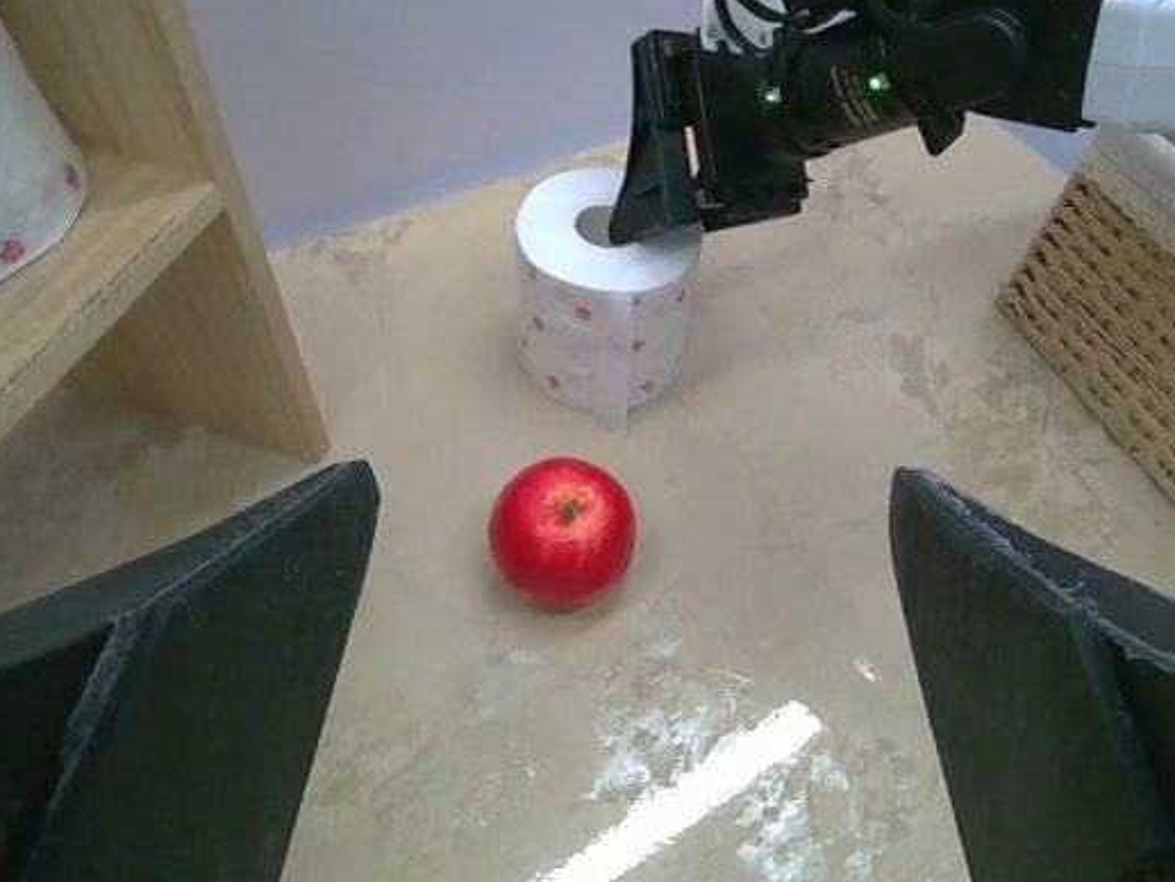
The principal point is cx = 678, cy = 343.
(1) What is the position of the bare white roll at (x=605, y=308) expressed in the camera frame? Axes: x right, y down, z forward. Answer in meters.
Solution: (-0.041, -0.020, 0.499)
(2) What is the 3D position of the red apple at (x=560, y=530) relative to the camera, given as x, y, z in meters with axes x right, y down, z forward?
Solution: (-0.058, 0.093, 0.439)
